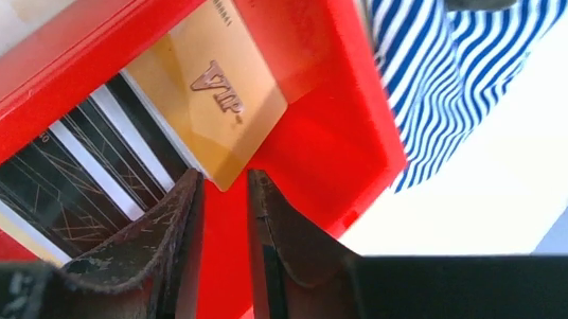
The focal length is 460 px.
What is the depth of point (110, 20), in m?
0.105
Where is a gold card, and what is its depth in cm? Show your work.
Pixel: (202, 81)
Endpoints: (167, 133), (263, 58)
Apparent size = √((263 − 167)² + (133 − 58)²) = 122 px
Real size ≈ 5.4 cm
Distance = focal length × real size ÷ apparent size = 460 × 5.4 ÷ 122 = 20.4 cm
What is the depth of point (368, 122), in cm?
16.4
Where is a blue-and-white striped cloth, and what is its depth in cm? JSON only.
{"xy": [451, 54], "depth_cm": 24.9}
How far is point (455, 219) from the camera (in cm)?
39.8
